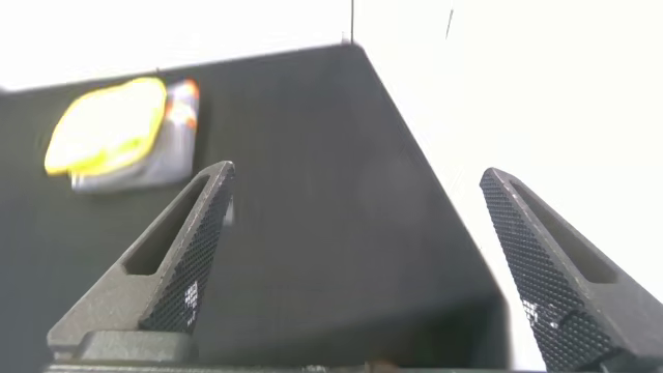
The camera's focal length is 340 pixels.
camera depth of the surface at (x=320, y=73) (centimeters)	67.3
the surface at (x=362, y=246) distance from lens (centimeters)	40.2
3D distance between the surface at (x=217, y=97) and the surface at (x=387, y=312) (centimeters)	49.4
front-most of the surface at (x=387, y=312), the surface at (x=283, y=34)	surface at (x=387, y=312)
